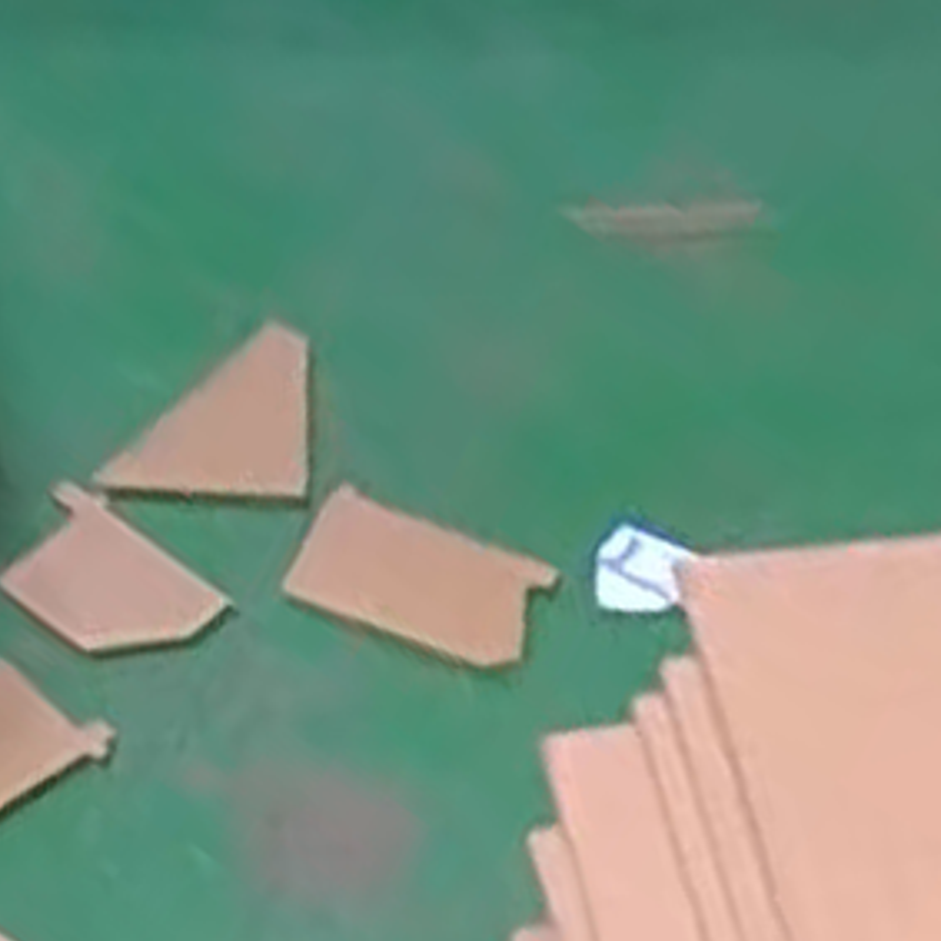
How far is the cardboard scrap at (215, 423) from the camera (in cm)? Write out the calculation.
Edges: (94, 477), (310, 477)
Real size ≈ 9.6 cm
Apparent size = 310 − 94 = 216 px
Focal length ≈ 2450 px
Distance from the camera = focal length × real size / apparent size = 2450 × 9.6 / 216 = 108.9 cm
